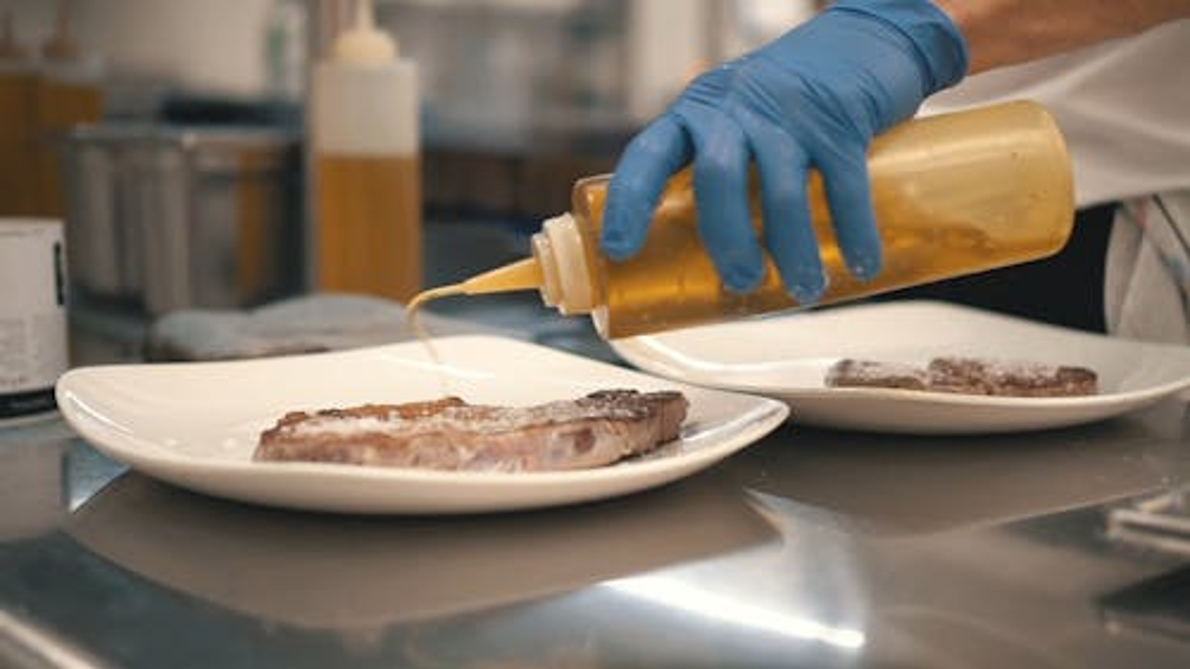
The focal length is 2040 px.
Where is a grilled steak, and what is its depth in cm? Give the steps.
Location: (481, 434)
Edge pixels: (258, 448), (681, 420)
Size in the image = sqrt((681 - 258)^2 + (448 - 420)^2) = 424 px
Physical size: about 15.9 cm
Depth = focal length * physical size / size in the image = 2040 * 15.9 / 424 = 76.5 cm
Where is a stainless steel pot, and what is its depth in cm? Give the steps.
Location: (184, 215)
Edge pixels: (67, 205), (301, 224)
Size in the image = sqrt((301 - 67)^2 + (224 - 205)^2) = 235 px
Physical size: about 15.8 cm
Depth = focal length * physical size / size in the image = 2040 * 15.8 / 235 = 137.2 cm
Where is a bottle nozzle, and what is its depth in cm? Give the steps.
Location: (505, 279)
Edge pixels: (462, 289), (539, 270)
Size in the image = sqrt((539 - 462)^2 + (289 - 270)^2) = 79 px
Physical size: about 3.2 cm
Depth = focal length * physical size / size in the image = 2040 * 3.2 / 79 = 82.6 cm
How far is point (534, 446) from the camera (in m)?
0.75
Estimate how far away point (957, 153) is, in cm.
80.9
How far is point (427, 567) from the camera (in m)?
0.71
